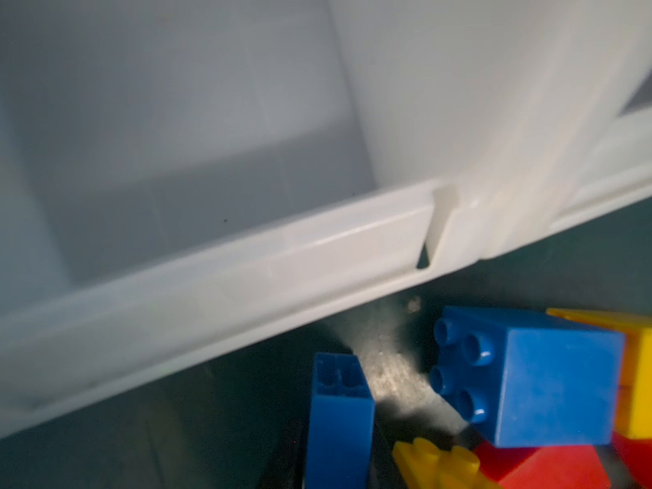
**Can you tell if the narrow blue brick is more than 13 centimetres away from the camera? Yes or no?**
no

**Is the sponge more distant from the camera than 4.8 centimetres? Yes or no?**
I'd need a view that shows the sponge, and this one doesn't.

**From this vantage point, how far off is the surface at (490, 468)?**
about 9.8 centimetres

